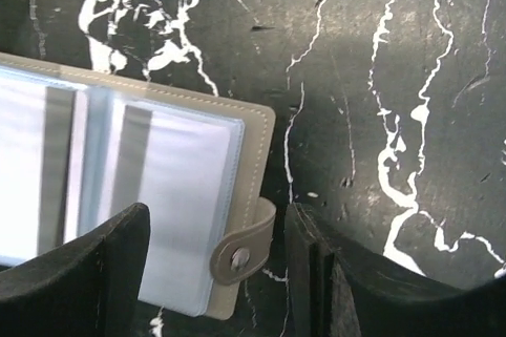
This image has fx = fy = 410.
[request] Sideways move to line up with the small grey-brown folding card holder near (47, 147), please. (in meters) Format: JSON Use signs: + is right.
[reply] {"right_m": -0.078}
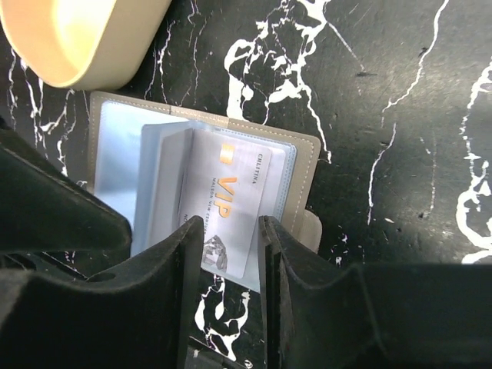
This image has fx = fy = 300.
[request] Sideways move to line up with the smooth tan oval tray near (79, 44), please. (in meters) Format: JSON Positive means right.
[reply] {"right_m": -0.115}
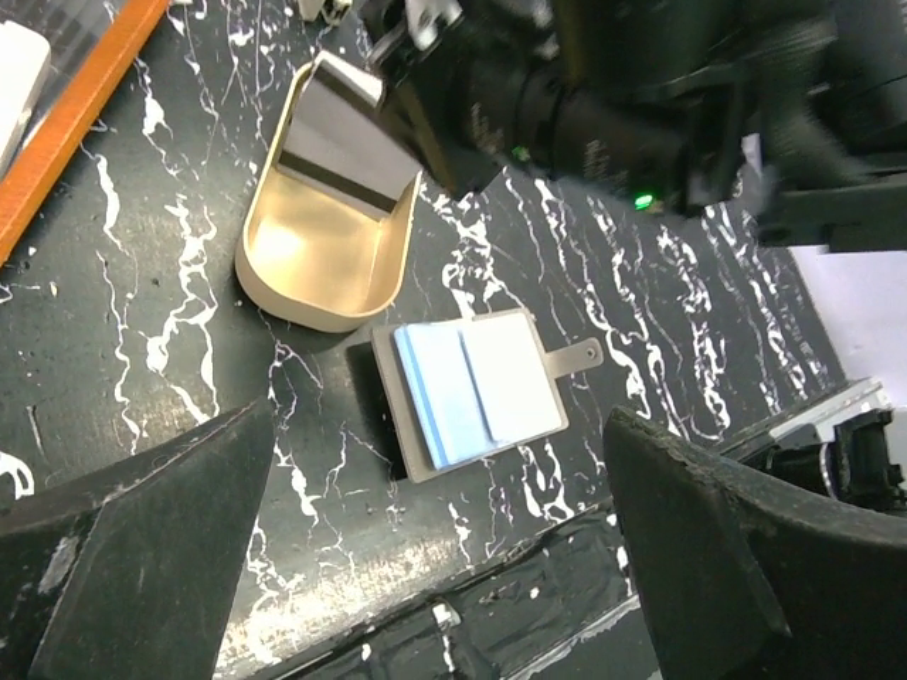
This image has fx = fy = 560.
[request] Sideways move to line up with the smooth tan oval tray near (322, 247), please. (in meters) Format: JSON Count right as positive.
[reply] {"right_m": -0.083}
